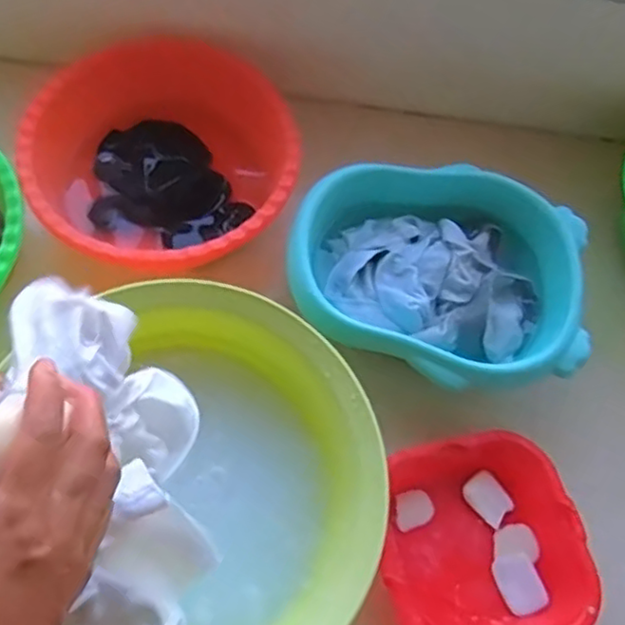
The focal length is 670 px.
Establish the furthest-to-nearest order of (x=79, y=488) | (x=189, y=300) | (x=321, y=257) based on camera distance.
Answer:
1. (x=321, y=257)
2. (x=189, y=300)
3. (x=79, y=488)

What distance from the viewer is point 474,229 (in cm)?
77.7

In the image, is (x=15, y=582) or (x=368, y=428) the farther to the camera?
(x=368, y=428)

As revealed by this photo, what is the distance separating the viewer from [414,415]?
85.6cm

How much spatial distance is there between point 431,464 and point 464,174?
30.9 cm

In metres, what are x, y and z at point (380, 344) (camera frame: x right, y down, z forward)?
(0.068, 0.032, 0.682)

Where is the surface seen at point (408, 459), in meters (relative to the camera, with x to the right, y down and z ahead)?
(0.091, 0.140, 0.653)

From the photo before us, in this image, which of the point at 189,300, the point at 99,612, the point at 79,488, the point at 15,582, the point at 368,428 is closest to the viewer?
the point at 15,582

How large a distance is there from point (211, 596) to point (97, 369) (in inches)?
11.57

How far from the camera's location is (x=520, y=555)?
2.199 feet

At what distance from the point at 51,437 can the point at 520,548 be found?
0.519 meters

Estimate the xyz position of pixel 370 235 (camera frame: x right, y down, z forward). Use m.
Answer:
(0.066, -0.089, 0.762)

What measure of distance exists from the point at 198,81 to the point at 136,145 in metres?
0.119

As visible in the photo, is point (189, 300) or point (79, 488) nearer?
point (79, 488)

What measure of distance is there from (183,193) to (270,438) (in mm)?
320

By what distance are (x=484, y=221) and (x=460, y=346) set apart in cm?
15.0

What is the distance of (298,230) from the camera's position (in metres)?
0.711

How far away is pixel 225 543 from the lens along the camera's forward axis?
0.620 m

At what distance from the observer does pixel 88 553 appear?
0.320 metres

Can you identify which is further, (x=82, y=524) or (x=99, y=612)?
(x=99, y=612)

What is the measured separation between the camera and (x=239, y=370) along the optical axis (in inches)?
25.71

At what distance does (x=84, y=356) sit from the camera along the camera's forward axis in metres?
0.387

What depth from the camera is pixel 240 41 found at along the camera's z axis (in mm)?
831
